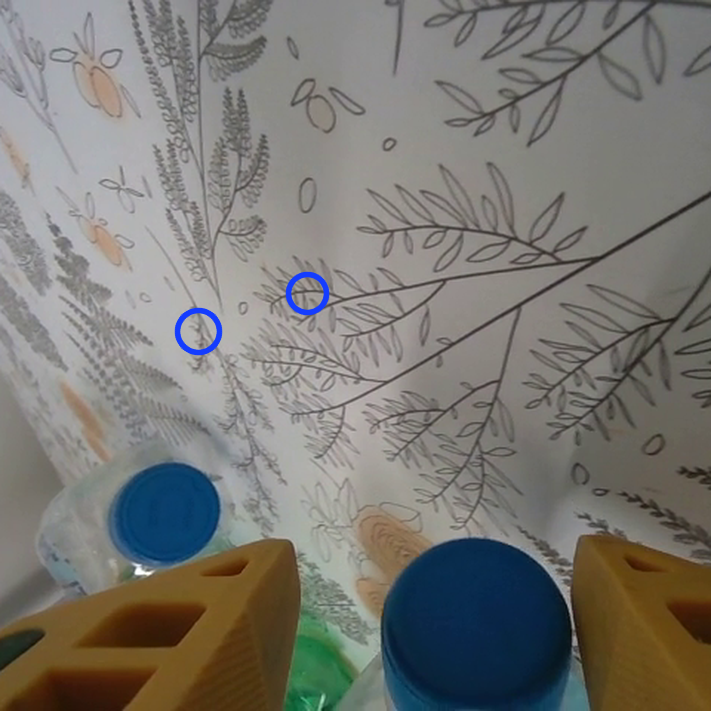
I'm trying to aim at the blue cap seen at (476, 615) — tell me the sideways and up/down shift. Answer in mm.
right 6 mm, down 2 mm
